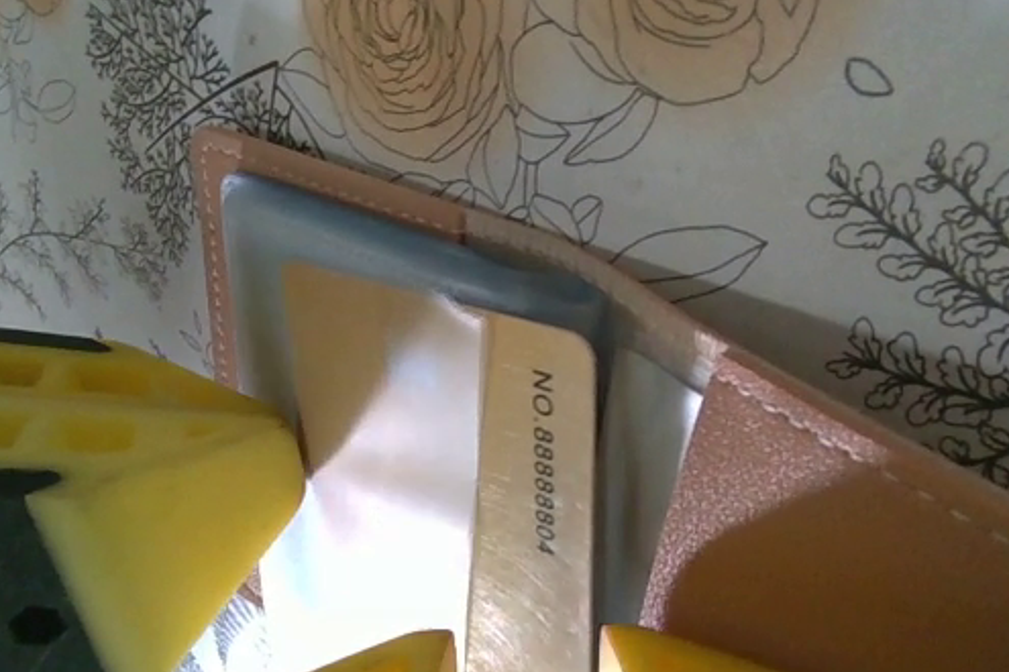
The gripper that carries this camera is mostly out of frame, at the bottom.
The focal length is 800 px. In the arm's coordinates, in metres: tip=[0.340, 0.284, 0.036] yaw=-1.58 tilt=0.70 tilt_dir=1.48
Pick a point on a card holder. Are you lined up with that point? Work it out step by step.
Card holder: pixel (828, 550)
Where the gripper would land if it went straight down: (572, 626)
Error right in the image ~ 0.029 m
Error up in the image ~ 0.022 m
Image right, in the arm's axes = (cos(yaw), sin(yaw)) = (cos(-1.58), sin(-1.58)) = (-0.009, -1.000)
Image up, in the arm's axes = (-sin(yaw), cos(yaw)) = (1.000, -0.009)
Move = error right * image right + error up * image up = 0.029 * (-0.009, -1.000) + 0.022 * (1.000, -0.009) = (0.022, -0.029) m
New position = tip + move = (0.340, 0.284) + (0.022, -0.029) = (0.362, 0.255) m
Length of the move = sqrt(0.022**2 + (-0.029)**2) = 0.036 m
Lined up (within 0.02 m)? 0.036 >= 0.02, so no
